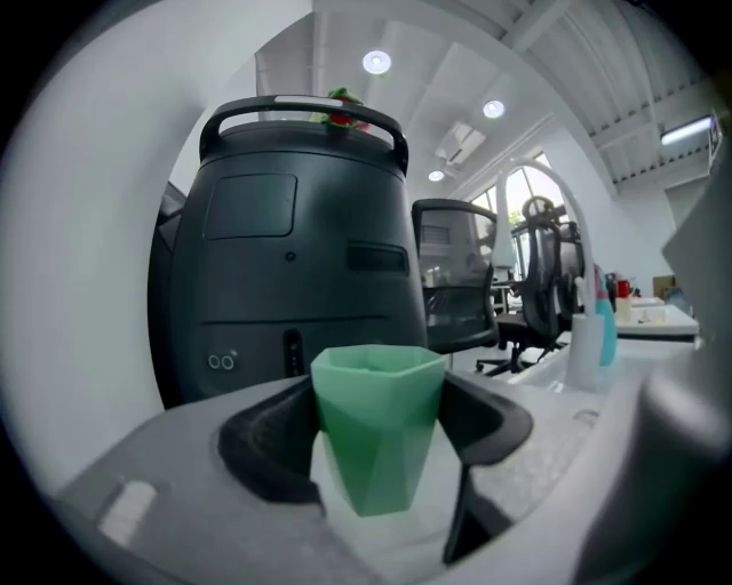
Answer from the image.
I'd like the distance from the camera to pixel (353, 222). Measure in centimeters.

29.2

I'd like the distance from the camera to the dark machine at (299, 251). Measure in centimeters.

25.4

I'd like the distance from the camera to pixel (340, 222). Measure in centimeters.

28.3

